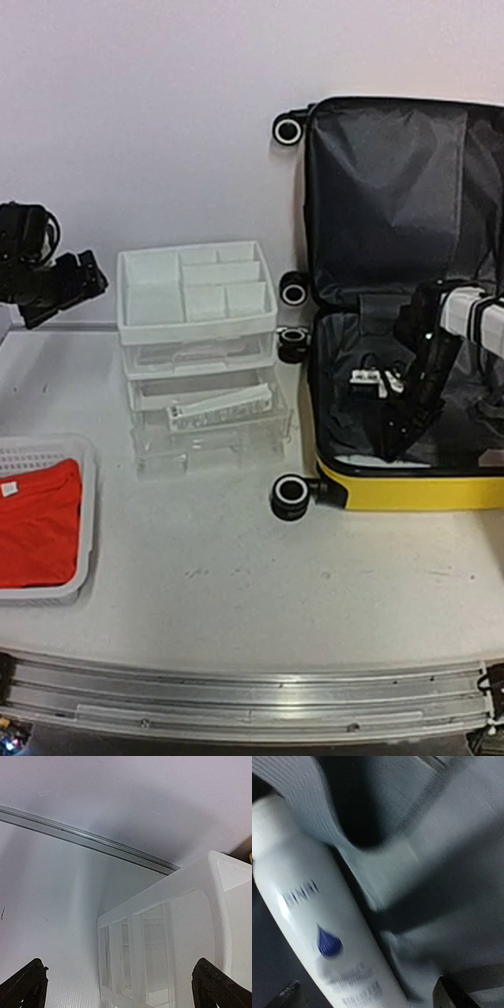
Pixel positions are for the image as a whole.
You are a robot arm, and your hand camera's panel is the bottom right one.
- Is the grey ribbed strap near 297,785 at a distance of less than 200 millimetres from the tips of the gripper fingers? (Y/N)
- Y
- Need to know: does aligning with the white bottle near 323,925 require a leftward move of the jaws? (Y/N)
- Y
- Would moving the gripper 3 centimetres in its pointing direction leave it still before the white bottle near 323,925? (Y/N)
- N
